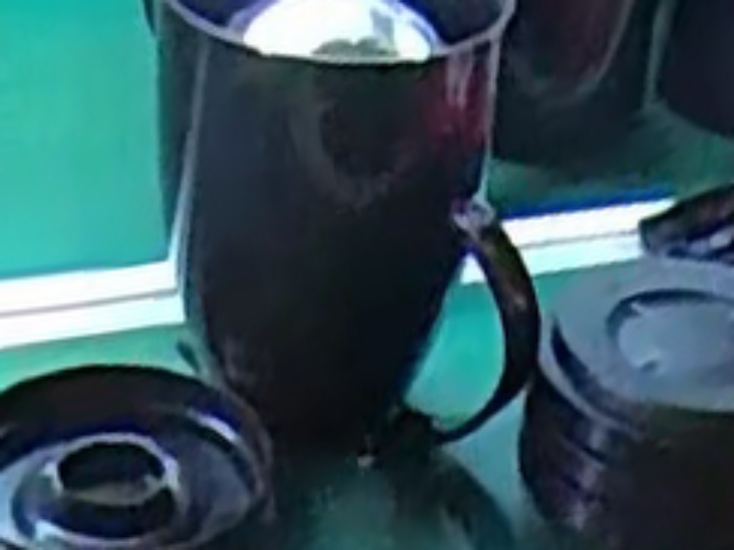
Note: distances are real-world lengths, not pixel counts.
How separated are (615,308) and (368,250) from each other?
4.29 inches

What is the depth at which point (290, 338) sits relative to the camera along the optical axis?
0.857 metres

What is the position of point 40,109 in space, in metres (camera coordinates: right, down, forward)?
(-0.185, -0.093, 1.099)

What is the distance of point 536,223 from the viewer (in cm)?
93.0

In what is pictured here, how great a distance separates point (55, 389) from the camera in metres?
0.751

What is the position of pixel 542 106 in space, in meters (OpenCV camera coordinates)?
(0.096, -0.092, 1.054)

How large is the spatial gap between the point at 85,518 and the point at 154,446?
4.3 centimetres

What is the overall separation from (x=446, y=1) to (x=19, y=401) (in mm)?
226

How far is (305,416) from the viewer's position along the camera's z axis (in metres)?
0.884

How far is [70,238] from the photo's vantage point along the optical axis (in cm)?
110.7

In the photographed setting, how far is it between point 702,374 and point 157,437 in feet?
0.700

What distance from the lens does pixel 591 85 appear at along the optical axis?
1.064 meters

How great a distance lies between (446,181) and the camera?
793 mm

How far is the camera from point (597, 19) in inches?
41.31

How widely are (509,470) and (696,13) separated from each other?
1.309 feet

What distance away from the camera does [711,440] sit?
0.734 meters

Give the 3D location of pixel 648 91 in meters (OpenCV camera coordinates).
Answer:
(0.156, -0.101, 1.069)
